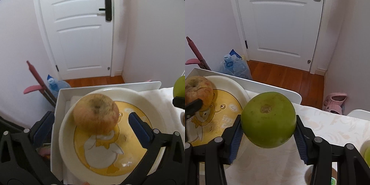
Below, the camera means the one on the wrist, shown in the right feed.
What's the camera depth reading for the spot at x=348, y=136?
=> 17.8 cm
the depth at the spot at x=211, y=33?
=> 69.8 cm
Compute the depth difference, the spot at x=347, y=92 minus the green apple located at x=268, y=120.
=> 48.4 cm
